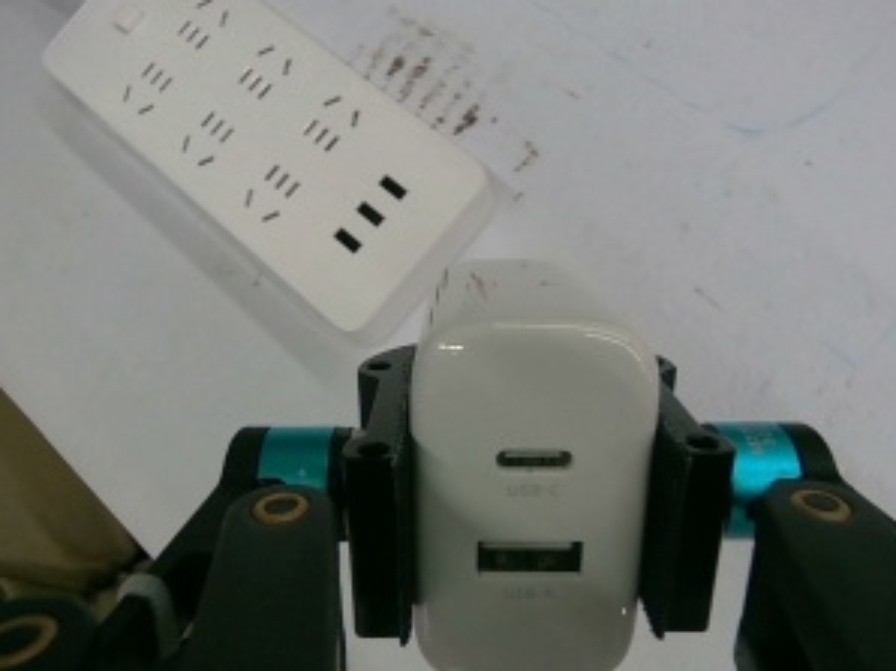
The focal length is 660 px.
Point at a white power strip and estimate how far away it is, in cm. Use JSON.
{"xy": [350, 197], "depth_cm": 26.5}
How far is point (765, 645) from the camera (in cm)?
7.0
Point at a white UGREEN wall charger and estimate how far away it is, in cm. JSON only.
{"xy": [536, 371], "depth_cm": 7.9}
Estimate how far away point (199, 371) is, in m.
0.30
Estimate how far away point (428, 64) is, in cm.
30.1
